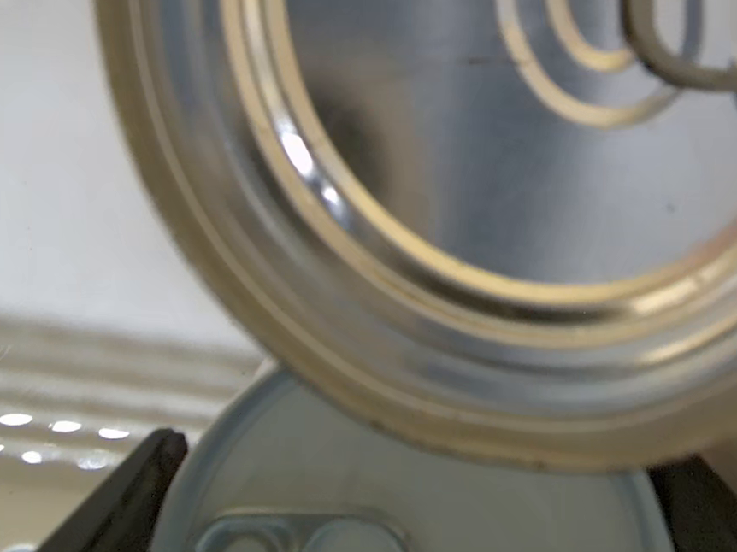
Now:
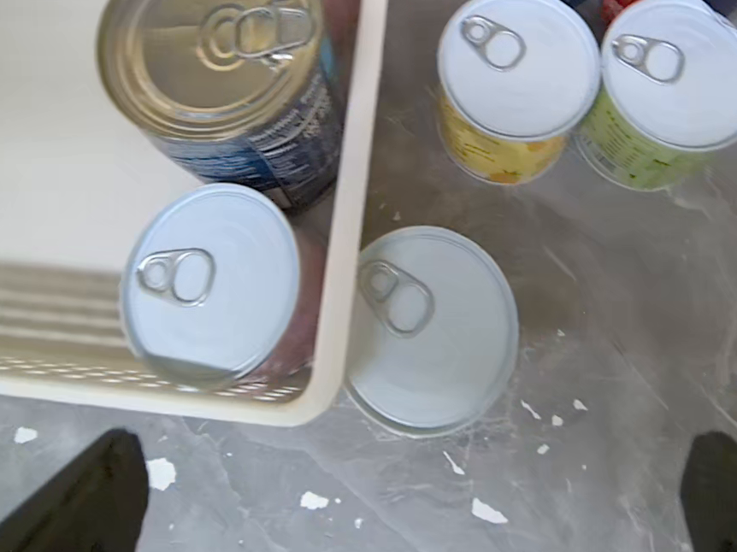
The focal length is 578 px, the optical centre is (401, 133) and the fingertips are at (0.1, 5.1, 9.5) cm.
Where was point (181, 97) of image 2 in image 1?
[451, 239]
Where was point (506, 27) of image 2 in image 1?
out of view
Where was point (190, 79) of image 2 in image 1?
[478, 149]
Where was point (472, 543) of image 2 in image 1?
out of view
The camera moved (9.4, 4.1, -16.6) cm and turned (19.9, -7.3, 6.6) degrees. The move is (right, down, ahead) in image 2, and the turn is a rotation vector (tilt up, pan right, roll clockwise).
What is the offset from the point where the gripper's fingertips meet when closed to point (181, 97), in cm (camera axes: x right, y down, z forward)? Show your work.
Same point in image 1: (451, 239)
Lens distortion: small
Corrected for the turn = (451, 239) rotated by (-19.9, 7.3, -6.6) degrees = (566, 463)
Parallax in x = 566 - 181 = 385 px
Pixels from centre = 566 - 401 = 165 px
Depth = (focal length · move right - pixels from centre · move ahead) / parallax = (578 · 9.4 - 165 · (-16.6)) / 385 = (5433.2 - (-2739)) / 385 = 8172.2 / 385 = 21.2 cm
Right of the camera = (x - centre x) · depth / focal length = (181 - 401) · 21.2 / 578 = -8.1 cm
Down from the camera = (y - centre y) · depth / focal length = (97 - 133) · 21.2 / 578 = -1.3 cm
Offset = (right, down, depth) - fingertips = (-8.1, -1.3, 21.2) - (0.1, 5.1, 9.5) = (-8.2, -6.4, 11.7) cm
Would closing now pinch that exact spot? no
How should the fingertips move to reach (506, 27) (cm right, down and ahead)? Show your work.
Same point in image 1: out of view, so can't triangulate
Depth by eye ≈ 27.9 cm
Right of the camera ≈ 5.1 cm
Down from the camera ≈ -4.7 cm
Offset = (right, down, depth) - fingertips = (5.1, -4.7, 27.9) - (0.1, 5.1, 9.5) = (5.0, -9.8, 18.4) cm
Would closing now pinch that exact spot? no
